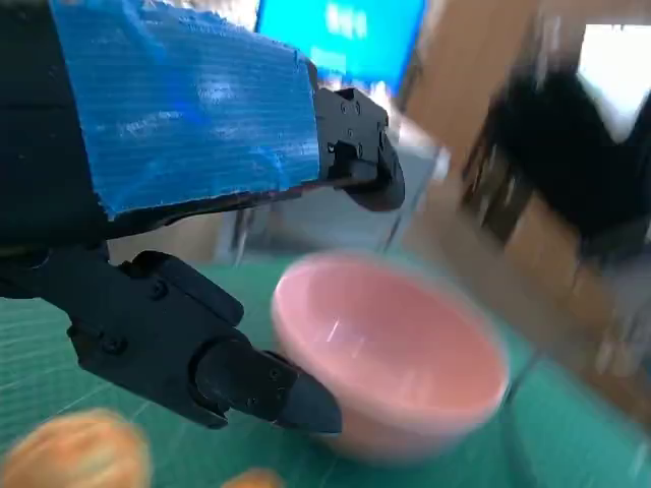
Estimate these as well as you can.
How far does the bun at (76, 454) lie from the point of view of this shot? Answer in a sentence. The depth of the bun at (76, 454) is 20.8 cm.
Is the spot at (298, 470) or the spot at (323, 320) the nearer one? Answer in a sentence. Of the spot at (298, 470) and the spot at (323, 320), nearest the camera position is the spot at (298, 470).
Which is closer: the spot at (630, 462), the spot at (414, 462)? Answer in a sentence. When the spot at (630, 462) and the spot at (414, 462) are compared by distance to the camera, the closer is the spot at (414, 462).
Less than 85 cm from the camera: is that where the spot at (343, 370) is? Yes.
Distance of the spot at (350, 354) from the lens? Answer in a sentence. The distance from the camera to the spot at (350, 354) comes out to 39.7 cm.
